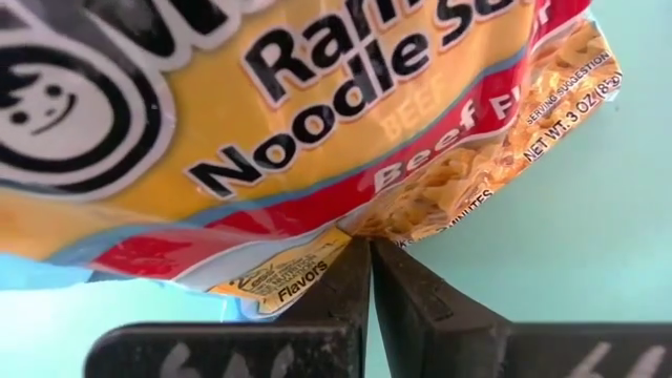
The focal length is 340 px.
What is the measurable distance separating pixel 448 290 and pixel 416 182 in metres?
0.032

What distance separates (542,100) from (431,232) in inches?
1.99

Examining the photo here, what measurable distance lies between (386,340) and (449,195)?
44 millimetres

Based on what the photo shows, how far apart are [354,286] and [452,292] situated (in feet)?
0.065

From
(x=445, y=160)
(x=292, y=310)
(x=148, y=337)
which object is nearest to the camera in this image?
(x=148, y=337)

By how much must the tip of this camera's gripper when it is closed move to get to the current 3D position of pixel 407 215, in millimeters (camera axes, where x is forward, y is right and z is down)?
(-8, 10, -12)

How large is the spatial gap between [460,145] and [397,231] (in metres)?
0.031

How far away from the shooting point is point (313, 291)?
69 millimetres

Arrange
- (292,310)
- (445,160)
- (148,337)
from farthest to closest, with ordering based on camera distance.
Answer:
(445,160), (292,310), (148,337)

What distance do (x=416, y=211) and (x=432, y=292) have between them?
0.119 ft

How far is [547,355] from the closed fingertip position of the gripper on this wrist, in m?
0.075

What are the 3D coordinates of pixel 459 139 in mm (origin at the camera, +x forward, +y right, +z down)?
(86, 31, -14)

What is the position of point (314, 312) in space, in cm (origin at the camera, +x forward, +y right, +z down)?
(6.1, -0.4, 2.2)

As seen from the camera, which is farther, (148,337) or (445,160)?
(445,160)

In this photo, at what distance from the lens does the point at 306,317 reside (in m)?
0.060

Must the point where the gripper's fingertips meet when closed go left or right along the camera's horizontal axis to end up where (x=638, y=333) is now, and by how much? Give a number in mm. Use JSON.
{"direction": "right", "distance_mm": 21}

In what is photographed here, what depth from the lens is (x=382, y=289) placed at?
0.285 feet

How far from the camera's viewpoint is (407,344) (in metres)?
0.067

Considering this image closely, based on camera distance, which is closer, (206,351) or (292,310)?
(206,351)

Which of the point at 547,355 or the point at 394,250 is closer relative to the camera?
the point at 547,355

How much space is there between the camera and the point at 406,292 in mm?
69

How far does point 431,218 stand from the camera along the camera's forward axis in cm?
10.2

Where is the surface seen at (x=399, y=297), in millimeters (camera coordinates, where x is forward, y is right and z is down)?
(72, 13, 22)

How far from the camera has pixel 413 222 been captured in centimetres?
10.3

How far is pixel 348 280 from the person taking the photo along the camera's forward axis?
0.074 metres

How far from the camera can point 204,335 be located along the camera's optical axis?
0.035m
